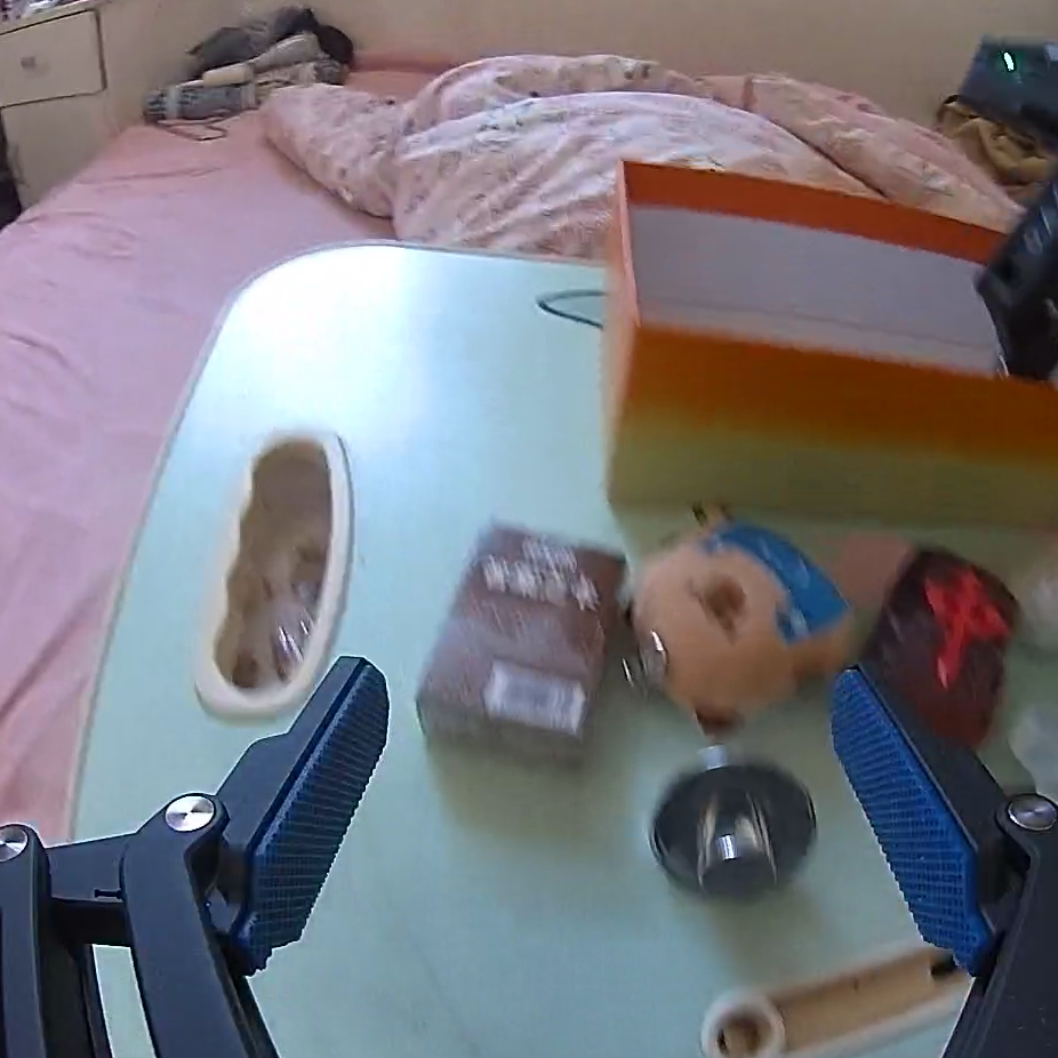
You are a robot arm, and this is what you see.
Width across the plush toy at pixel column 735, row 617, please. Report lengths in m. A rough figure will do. About 0.05 m.
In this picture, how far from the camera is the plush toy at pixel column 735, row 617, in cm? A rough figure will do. About 16 cm.
